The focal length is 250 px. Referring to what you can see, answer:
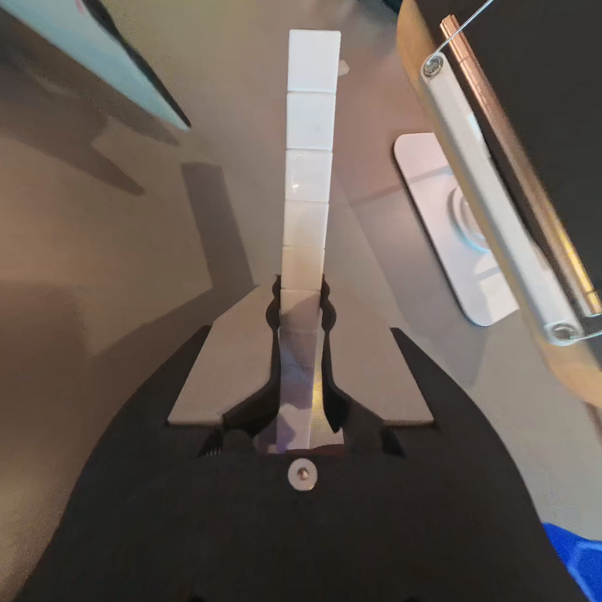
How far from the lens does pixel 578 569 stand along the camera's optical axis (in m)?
0.13

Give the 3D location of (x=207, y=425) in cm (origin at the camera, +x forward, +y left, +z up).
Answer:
(6.2, 2.3, -3.1)

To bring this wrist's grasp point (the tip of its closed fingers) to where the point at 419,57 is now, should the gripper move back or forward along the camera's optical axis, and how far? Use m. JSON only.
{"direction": "forward", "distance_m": 0.030}

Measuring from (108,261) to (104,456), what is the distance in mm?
141

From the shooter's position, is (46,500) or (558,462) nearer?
(46,500)

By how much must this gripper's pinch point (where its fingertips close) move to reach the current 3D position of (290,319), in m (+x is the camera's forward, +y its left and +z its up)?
(-0.028, 0.005, -0.023)

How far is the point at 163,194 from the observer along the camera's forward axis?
178 millimetres

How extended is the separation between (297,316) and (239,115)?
0.638 feet

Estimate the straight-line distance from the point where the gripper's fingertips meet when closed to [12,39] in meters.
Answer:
0.24

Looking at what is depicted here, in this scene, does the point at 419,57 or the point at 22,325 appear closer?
the point at 22,325

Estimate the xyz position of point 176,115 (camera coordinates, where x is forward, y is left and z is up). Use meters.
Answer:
(0.104, 0.051, 0.076)

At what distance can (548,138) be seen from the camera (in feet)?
0.51

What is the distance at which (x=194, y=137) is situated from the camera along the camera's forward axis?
19.5 centimetres

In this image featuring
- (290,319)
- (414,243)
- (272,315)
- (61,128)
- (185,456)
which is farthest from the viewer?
(414,243)

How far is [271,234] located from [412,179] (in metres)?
0.17

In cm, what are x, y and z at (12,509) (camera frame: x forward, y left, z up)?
(12.2, 13.9, -10.1)

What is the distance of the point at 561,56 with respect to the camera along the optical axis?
0.15m

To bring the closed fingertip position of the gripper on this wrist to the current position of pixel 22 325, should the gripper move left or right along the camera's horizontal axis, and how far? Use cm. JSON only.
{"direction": "left", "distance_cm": 15.1}

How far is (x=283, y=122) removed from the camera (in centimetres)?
23.0

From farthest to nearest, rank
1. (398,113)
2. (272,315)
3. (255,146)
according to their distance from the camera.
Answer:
(398,113), (255,146), (272,315)

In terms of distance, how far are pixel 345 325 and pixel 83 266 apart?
0.530 ft

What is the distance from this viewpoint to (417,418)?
0.211ft

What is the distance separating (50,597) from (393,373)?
0.08 metres

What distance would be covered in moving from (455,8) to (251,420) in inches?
10.65

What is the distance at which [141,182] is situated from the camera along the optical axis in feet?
0.57

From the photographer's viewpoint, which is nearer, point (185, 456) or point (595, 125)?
point (185, 456)

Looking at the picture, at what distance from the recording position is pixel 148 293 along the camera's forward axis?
0.16 meters
